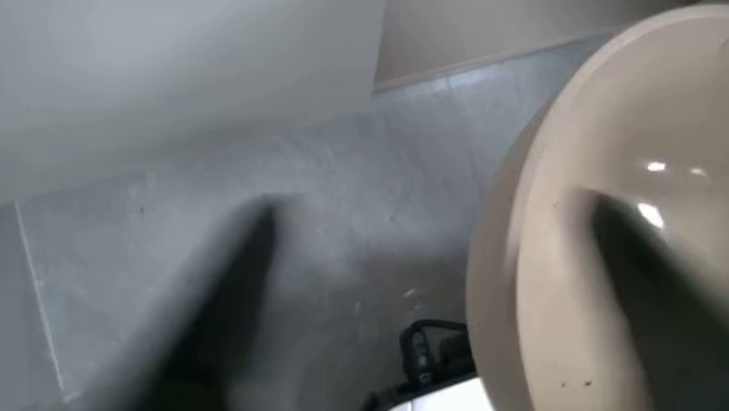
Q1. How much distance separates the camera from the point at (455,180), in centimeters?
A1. Its depth is about 70.9 centimeters.

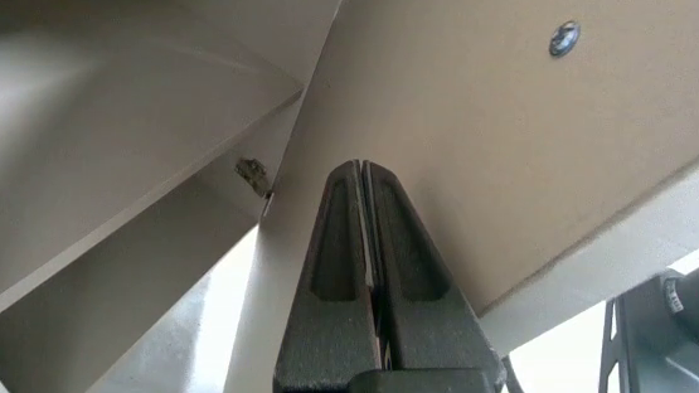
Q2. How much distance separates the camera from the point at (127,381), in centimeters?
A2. Its depth is about 58.8 centimeters.

